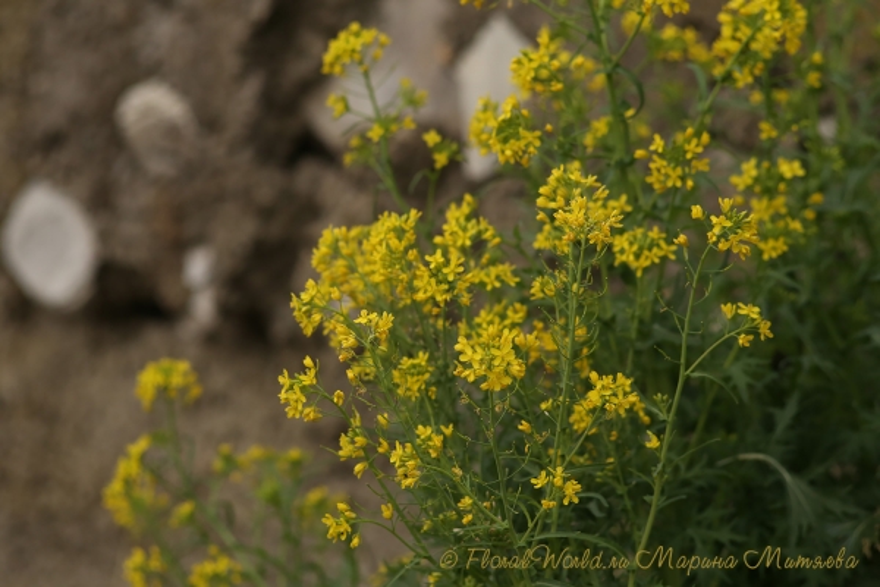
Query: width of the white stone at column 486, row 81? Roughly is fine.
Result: 4 centimeters
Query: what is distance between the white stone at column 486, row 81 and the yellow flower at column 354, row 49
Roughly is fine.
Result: 33 centimeters
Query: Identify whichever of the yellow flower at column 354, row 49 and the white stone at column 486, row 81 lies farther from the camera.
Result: The white stone
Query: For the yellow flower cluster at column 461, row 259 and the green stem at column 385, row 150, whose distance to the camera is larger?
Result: The green stem
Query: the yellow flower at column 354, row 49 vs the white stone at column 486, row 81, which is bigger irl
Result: The white stone
